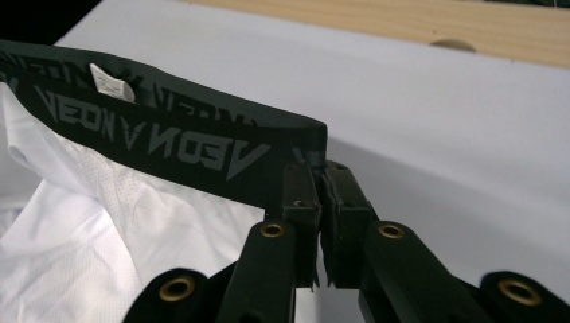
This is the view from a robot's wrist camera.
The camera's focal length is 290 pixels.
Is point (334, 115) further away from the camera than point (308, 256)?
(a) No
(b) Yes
b
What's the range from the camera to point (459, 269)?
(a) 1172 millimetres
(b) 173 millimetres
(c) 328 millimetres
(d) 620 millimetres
b
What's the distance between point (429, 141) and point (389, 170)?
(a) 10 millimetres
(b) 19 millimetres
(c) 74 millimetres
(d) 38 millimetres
d
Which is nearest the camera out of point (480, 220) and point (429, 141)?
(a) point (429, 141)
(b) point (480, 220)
b
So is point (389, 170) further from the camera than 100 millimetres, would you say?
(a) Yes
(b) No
a
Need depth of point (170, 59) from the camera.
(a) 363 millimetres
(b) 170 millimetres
a
